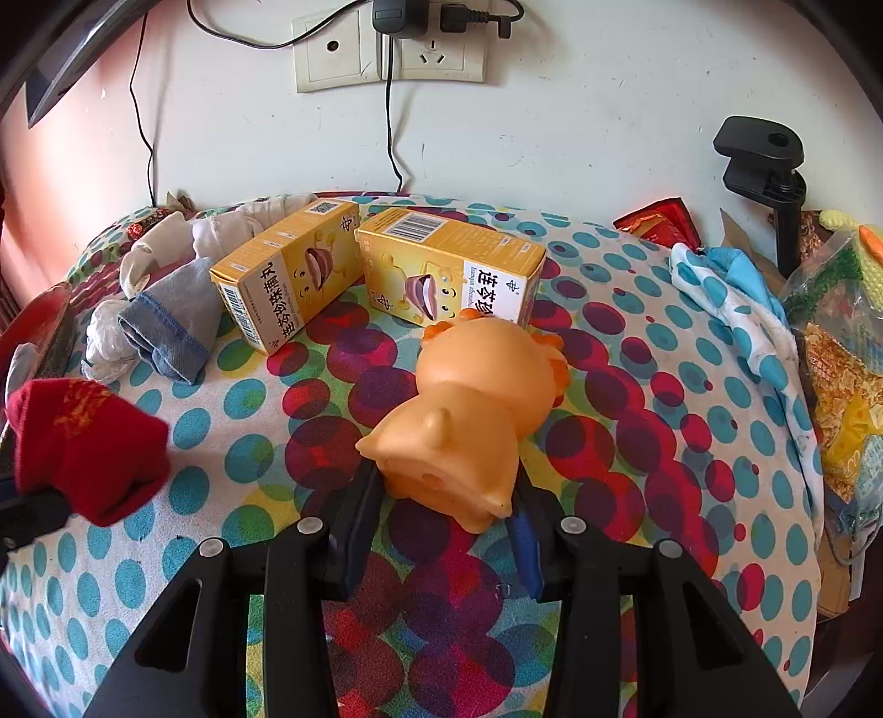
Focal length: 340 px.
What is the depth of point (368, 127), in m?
0.235
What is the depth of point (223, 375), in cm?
15.3
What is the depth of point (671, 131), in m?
0.175
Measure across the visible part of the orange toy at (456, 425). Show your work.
True span ≈ 6.6 cm
Opposite edges: (421, 504), (505, 321)
Span in the image = √((505 − 421)² + (504 − 321)²) = 201 px
